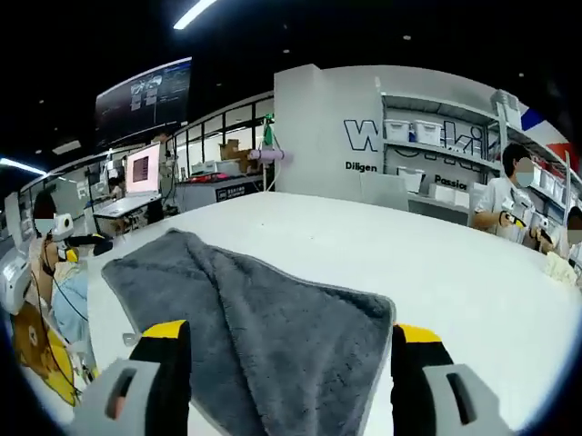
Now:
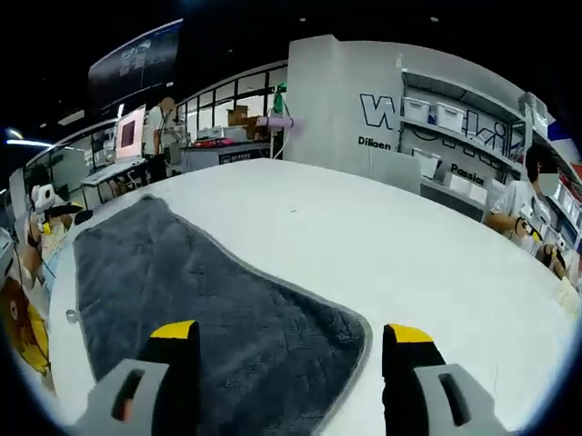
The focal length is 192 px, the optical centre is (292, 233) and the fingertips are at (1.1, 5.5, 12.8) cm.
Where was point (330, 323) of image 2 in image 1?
[367, 303]
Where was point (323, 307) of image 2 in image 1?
[360, 295]
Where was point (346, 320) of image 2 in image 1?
[377, 299]
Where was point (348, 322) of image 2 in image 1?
[379, 300]
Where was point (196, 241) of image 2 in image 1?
[247, 265]
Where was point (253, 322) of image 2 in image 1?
[310, 314]
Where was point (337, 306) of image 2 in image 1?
[370, 293]
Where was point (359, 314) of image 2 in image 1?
[385, 296]
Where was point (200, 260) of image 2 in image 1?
[258, 280]
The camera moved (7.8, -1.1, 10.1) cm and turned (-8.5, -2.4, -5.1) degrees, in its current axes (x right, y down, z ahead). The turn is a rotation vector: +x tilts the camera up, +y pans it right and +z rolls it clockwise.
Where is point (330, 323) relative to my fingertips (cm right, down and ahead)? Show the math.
Match in image 1: (367, 303)
Lens distortion: too large to triangulate
Estimated depth ≈ 18.3 cm
Right of the camera ≈ 4.0 cm
Down from the camera ≈ 9.4 cm
From the fingertips = (right, down, depth) − fingertips = (4.0, 9.4, 18.3) − (1.1, 5.5, 12.8) = (2.9, 3.9, 5.5) cm
Between the fingers? no
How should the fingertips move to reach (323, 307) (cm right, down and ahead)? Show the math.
Match in image 1: (360, 295)
Lens distortion: too large to triangulate
Estimated depth ≈ 19.8 cm
Right of the camera ≈ 3.4 cm
Down from the camera ≈ 8.2 cm
From the fingertips = (right, down, depth) − fingertips = (3.4, 8.2, 19.8) − (1.1, 5.5, 12.8) = (2.3, 2.7, 7.0) cm
Between the fingers? no
